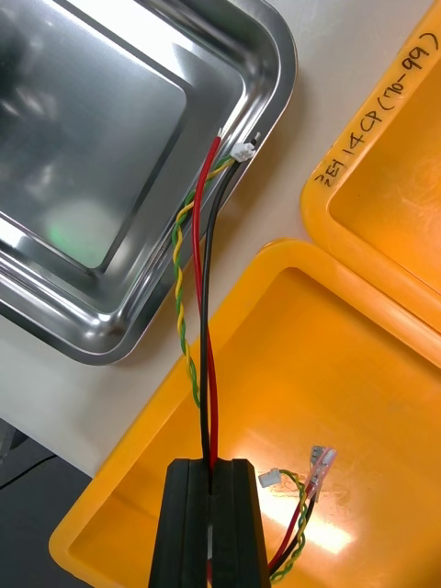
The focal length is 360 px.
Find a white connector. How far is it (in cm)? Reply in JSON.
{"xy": [239, 152], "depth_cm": 20.7}
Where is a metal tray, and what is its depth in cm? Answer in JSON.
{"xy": [100, 135], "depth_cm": 25.1}
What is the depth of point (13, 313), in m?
0.268
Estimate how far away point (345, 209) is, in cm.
24.5
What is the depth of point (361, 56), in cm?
22.0
